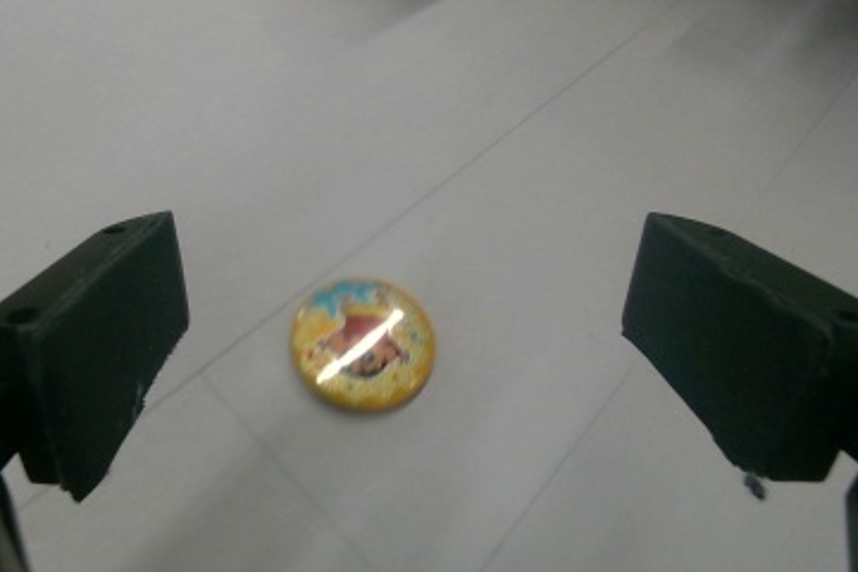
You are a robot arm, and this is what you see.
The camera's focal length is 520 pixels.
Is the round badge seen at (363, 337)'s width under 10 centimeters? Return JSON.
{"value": true}
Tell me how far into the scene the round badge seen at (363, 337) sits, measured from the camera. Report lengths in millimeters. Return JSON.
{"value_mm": 156}
